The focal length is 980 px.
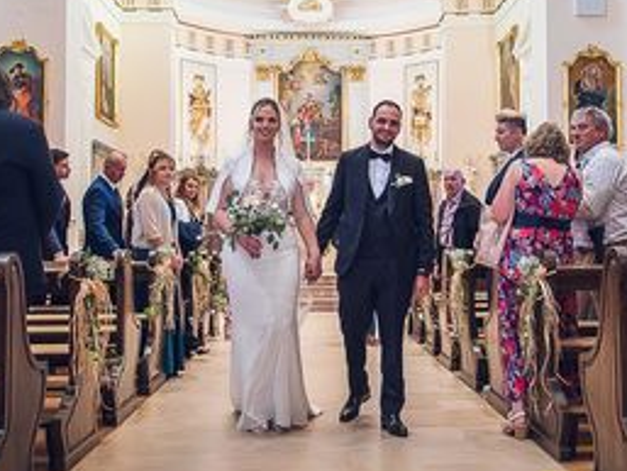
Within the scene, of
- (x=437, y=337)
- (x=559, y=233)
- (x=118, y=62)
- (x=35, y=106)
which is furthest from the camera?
(x=118, y=62)

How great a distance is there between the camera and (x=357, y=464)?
4.73m

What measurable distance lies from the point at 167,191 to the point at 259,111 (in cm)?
272

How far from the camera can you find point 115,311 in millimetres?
6276

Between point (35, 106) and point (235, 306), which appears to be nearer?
point (235, 306)

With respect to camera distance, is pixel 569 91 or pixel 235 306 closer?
pixel 235 306

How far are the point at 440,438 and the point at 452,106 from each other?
41.1 ft

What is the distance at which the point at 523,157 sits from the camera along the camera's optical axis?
215 inches

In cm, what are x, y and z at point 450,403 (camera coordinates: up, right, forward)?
(-111, 91, 648)

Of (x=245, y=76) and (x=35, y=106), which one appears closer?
(x=35, y=106)

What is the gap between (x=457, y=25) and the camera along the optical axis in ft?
56.9

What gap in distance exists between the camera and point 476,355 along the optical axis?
7065 mm

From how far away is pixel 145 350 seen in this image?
7.00 metres

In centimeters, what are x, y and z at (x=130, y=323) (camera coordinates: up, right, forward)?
(-56, -118, 643)

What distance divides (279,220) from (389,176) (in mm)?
695

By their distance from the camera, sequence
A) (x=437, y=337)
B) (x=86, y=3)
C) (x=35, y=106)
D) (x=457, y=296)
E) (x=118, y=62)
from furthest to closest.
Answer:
(x=118, y=62)
(x=86, y=3)
(x=35, y=106)
(x=437, y=337)
(x=457, y=296)

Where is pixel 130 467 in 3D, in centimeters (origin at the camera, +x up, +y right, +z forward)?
(-111, -87, 480)

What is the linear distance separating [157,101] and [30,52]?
20.7ft

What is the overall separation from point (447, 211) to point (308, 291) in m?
7.59

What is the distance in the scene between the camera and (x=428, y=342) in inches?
390

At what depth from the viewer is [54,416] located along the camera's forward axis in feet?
15.5

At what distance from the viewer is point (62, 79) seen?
11.2 m

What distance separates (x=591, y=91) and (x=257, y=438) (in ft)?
23.7
